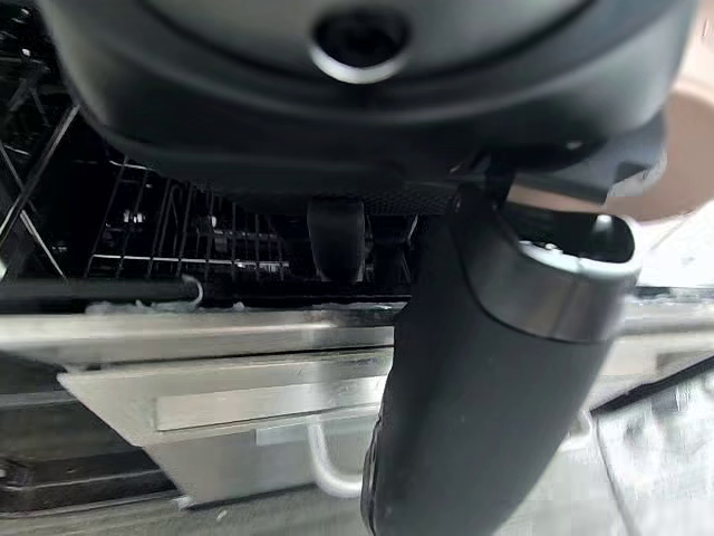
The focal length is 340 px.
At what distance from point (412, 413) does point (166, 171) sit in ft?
0.247

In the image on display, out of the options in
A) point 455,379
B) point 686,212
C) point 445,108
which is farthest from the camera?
point 686,212

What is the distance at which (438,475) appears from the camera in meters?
0.089

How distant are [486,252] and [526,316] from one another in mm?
14

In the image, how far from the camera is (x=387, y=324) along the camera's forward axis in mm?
131

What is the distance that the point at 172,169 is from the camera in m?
0.063

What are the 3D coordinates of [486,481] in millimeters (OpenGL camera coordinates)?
(29, -51, -87)

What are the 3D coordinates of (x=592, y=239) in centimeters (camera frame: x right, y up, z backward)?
(3.8, 0.7, -5.9)

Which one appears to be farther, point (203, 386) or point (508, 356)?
point (203, 386)

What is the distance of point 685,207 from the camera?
102 mm

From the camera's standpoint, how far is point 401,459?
9.2cm

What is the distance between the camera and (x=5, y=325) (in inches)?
4.75

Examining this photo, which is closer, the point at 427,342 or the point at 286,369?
the point at 427,342

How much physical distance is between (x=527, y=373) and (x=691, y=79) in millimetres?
86

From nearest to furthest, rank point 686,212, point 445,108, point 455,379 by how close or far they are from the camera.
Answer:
point 445,108, point 455,379, point 686,212

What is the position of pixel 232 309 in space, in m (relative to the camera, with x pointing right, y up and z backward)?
(-0.054, -0.011, -0.131)

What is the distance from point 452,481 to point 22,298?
160mm

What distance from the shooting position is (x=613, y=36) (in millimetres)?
44

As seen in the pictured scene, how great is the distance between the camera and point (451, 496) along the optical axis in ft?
0.303

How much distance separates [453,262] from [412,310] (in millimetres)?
18

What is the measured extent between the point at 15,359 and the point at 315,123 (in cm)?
15.8

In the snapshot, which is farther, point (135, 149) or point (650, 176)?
point (650, 176)

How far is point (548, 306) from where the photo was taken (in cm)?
6.1
